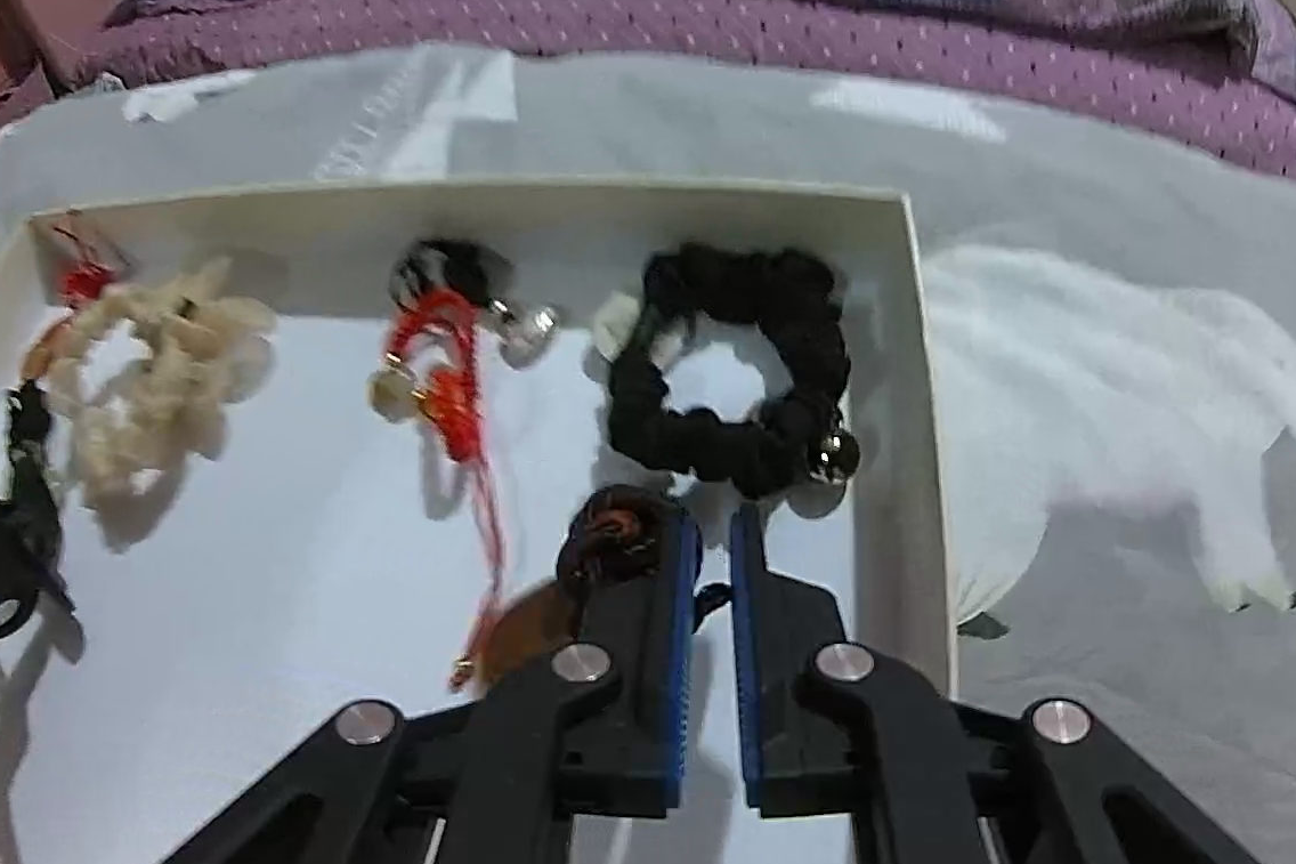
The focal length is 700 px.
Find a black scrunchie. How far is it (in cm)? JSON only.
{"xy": [771, 291], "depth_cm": 16.9}
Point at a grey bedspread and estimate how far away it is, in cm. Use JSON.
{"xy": [1221, 389], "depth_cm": 16.8}
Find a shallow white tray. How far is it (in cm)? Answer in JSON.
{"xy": [308, 570], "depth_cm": 14.8}
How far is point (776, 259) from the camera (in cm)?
17.6
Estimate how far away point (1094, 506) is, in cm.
15.4
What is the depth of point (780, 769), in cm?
6.6
